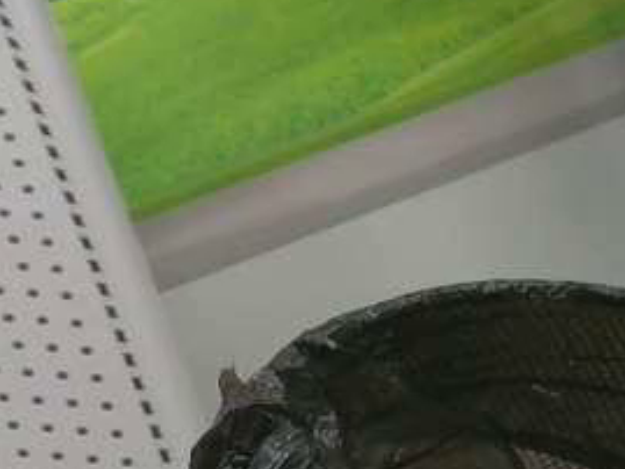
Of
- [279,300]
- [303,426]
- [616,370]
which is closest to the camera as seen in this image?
[303,426]

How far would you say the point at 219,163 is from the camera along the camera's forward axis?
104.8 cm

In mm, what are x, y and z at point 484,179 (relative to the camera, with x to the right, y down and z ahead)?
(191, -59, 1082)

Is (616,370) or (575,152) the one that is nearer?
(616,370)

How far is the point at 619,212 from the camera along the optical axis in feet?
3.588

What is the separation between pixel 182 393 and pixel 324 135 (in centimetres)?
60.7

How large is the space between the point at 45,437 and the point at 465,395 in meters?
0.260

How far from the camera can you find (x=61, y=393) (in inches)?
18.56

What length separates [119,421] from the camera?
0.473 metres

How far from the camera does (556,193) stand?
1.089 m

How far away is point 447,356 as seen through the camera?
0.291 metres

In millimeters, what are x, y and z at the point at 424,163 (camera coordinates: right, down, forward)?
(123, -78, 1077)

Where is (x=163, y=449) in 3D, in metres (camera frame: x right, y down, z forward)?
(-0.080, 0.116, 0.479)

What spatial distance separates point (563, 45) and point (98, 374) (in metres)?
0.814

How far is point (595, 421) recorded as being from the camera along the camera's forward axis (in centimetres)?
30.9

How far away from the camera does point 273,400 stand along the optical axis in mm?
224

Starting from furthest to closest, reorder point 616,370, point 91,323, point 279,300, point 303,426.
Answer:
point 279,300
point 91,323
point 616,370
point 303,426

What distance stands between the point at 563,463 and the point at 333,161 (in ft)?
2.540

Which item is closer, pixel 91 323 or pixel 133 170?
pixel 91 323

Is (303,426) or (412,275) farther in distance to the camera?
(412,275)

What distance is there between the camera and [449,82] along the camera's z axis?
1.099m

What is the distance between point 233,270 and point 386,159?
217 millimetres

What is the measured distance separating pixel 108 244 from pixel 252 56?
61.1cm
